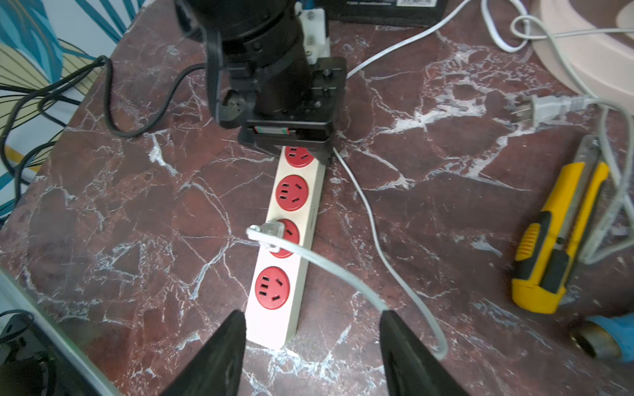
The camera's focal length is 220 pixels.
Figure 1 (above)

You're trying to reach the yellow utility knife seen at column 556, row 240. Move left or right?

Right, judging by the image.

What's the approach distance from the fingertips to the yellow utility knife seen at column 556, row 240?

The yellow utility knife seen at column 556, row 240 is 3.6 in ahead.

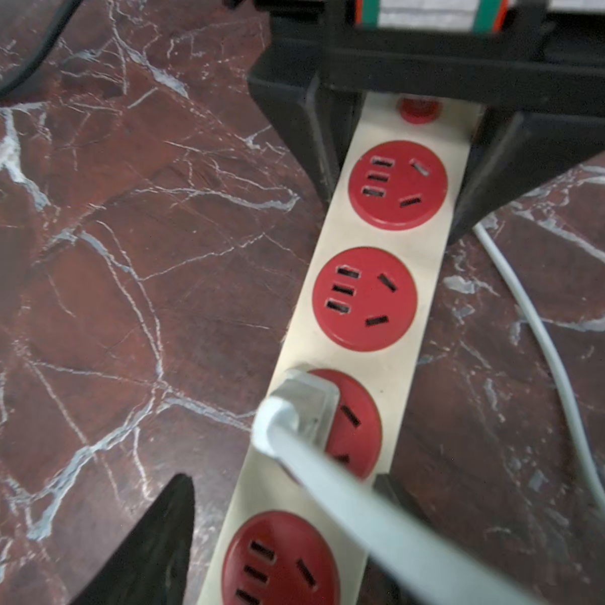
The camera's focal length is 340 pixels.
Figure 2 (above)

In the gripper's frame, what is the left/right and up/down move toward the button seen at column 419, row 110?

The offset is 2.1 in to the right and 3.6 in up.

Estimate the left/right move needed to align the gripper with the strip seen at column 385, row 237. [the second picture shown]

Maybe 1.5 in to the right.

